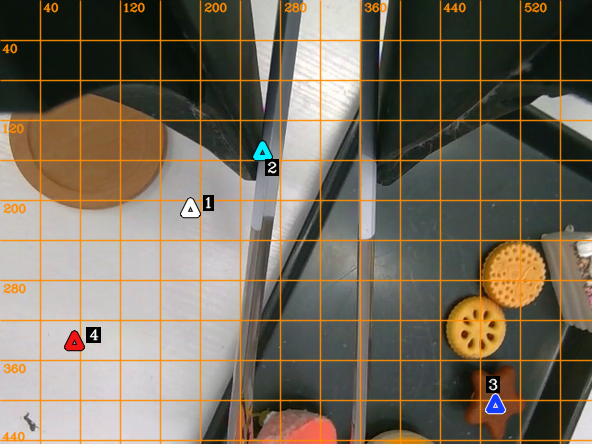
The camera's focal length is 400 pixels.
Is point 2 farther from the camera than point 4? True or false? False
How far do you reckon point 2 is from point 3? 25.7 cm
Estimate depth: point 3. 27.3 cm
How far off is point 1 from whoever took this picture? 26.3 cm
